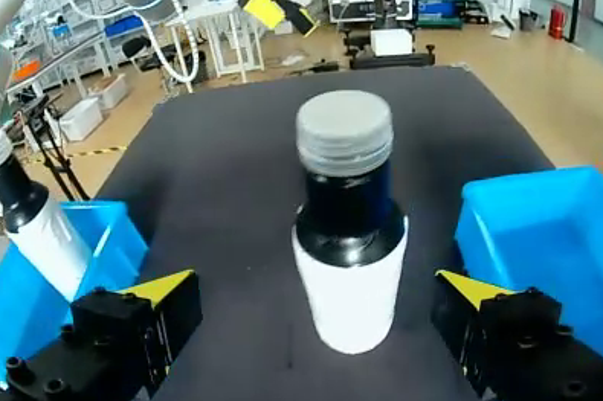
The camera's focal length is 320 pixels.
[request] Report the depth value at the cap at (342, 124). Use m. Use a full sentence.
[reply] The distance between the lens and the cap at (342, 124) is 0.129 m.
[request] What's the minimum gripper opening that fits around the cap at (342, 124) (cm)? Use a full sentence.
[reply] The span of the cap at (342, 124) from edge to edge is 3.9 cm.
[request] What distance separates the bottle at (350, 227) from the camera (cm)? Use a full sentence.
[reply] The camera sees the bottle at (350, 227) at a depth of 14.8 cm.
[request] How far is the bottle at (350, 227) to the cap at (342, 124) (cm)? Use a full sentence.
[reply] The bottle at (350, 227) and the cap at (342, 124) sit about 5.0 cm from each other.
